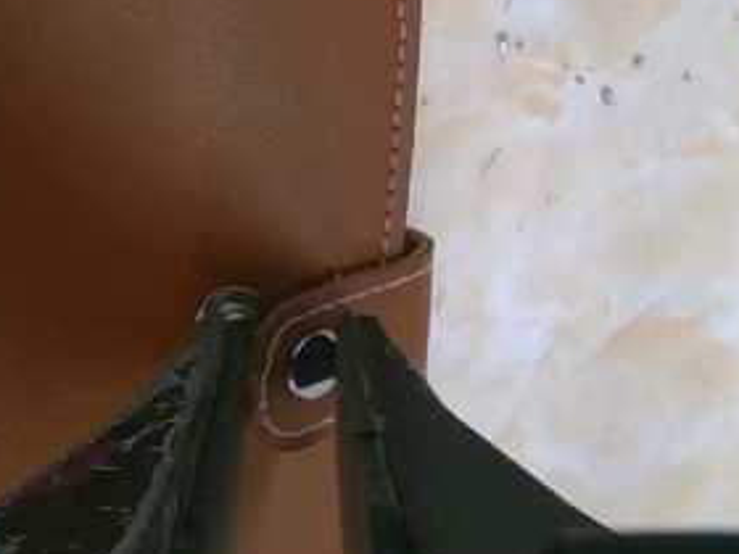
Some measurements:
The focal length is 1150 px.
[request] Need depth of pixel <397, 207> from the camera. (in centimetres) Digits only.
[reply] 16.3
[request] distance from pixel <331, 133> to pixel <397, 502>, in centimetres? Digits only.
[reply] 7.6
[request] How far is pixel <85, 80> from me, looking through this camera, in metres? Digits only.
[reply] 0.139
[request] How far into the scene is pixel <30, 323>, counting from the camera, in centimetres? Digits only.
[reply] 14.6
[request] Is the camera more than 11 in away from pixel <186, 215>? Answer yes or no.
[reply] no
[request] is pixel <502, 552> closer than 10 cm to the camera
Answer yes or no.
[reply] yes
